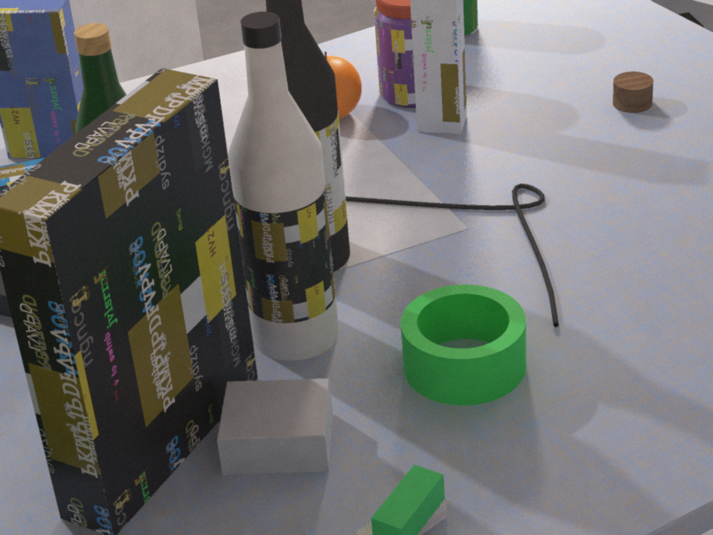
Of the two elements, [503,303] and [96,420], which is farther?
[503,303]

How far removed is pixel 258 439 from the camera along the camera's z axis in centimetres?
117.5

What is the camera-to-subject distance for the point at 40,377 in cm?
108.3

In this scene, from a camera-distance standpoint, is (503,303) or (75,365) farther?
(503,303)

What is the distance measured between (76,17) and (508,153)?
1.852m

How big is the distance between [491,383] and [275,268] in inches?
7.86

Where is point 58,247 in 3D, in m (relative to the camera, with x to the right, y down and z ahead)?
(-0.196, -0.013, 1.007)

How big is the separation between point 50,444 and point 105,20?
204.7 centimetres

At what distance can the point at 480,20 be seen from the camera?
183.6 centimetres

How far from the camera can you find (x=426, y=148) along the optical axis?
159.4 cm

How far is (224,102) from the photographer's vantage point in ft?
5.600

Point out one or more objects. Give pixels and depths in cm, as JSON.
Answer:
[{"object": "cylinder", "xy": [633, 91], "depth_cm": 161.1}]

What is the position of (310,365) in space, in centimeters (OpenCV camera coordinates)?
(-4.0, 8.4, 130.5)

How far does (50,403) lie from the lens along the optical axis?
3.589 ft

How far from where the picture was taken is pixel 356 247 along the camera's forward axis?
144.9cm

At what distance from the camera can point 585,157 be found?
155.7cm

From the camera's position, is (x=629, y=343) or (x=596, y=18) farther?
(x=596, y=18)

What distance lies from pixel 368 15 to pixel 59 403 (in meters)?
2.591
